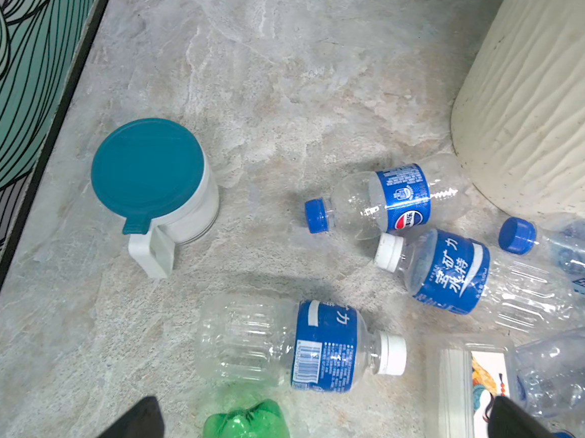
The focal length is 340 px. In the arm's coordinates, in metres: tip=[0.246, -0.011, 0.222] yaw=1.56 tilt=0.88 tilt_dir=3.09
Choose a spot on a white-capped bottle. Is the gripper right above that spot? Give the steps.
White-capped bottle: at (270, 340)
Spot straight below the gripper: (308, 388)
Gap right in the image ≈ -0.029 m
Gap up in the image ≈ 0.032 m
Image right, in the arm's axes = (cos(yaw), sin(yaw)) = (cos(1.56), sin(1.56)) = (0.011, 1.000)
Image up, in the arm's axes = (-sin(yaw), cos(yaw)) = (-1.000, 0.011)
Move = gap right × image right + gap up × image up = -0.029 × (0.011, 1.000) + 0.032 × (-1.000, 0.011) = (-0.032, -0.029) m
Target = tip + move = (0.246, -0.011) + (-0.032, -0.029) = (0.214, -0.040) m
Length of the move = √((-0.032)² + (-0.029)²) = 0.043 m
Lined up (within 0.02 m)? 0.043 ≥ 0.02, so no
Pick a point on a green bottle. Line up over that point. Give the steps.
Green bottle: at (243, 436)
Spot straight below the gripper: (308, 388)
Gap right in the image ≈ -0.045 m
Gap up in the image ≈ -0.028 m
Image right, in the arm's axes = (cos(yaw), sin(yaw)) = (cos(1.56), sin(1.56)) = (0.011, 1.000)
Image up, in the arm's axes = (-sin(yaw), cos(yaw)) = (-1.000, 0.011)
Move = gap right × image right + gap up × image up = -0.045 × (0.011, 1.000) + (-0.028) × (-1.000, 0.011) = (0.028, -0.045) m
Target = tip + move = (0.246, -0.011) + (0.028, -0.045) = (0.274, -0.056) m
Length of the move = √(0.028² + (-0.045)²) = 0.053 m
Lined up already (within 0.02 m)? 0.053 ≥ 0.02, so no
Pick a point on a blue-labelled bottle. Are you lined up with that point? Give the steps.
Blue-labelled bottle: at (401, 198)
Spot straight below the gripper: (308, 388)
Gap right in the image ≈ 0.080 m
Gap up in the image ≈ 0.145 m
Image right, in the arm's axes = (cos(yaw), sin(yaw)) = (cos(1.56), sin(1.56)) = (0.011, 1.000)
Image up, in the arm's axes = (-sin(yaw), cos(yaw)) = (-1.000, 0.011)
Move = gap right × image right + gap up × image up = 0.080 × (0.011, 1.000) + 0.145 × (-1.000, 0.011) = (-0.144, 0.082) m
Target = tip + move = (0.246, -0.011) + (-0.144, 0.082) = (0.102, 0.071) m
Length of the move = √((-0.144)² + 0.082²) = 0.166 m
Lined up (within 0.02 m)? 0.166 ≥ 0.02, so no
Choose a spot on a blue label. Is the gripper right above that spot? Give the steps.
Blue label: at (454, 284)
Spot straight below the gripper: (308, 388)
Gap right in the image ≈ 0.119 m
Gap up in the image ≈ 0.072 m
Image right, in the arm's axes = (cos(yaw), sin(yaw)) = (cos(1.56), sin(1.56)) = (0.011, 1.000)
Image up, in the arm's axes = (-sin(yaw), cos(yaw)) = (-1.000, 0.011)
Move = gap right × image right + gap up × image up = 0.119 × (0.011, 1.000) + 0.072 × (-1.000, 0.011) = (-0.071, 0.120) m
Target = tip + move = (0.246, -0.011) + (-0.071, 0.120) = (0.175, 0.109) m
Length of the move = √((-0.071)² + 0.120²) = 0.139 m
Lined up (within 0.02 m)? 0.139 ≥ 0.02, so no
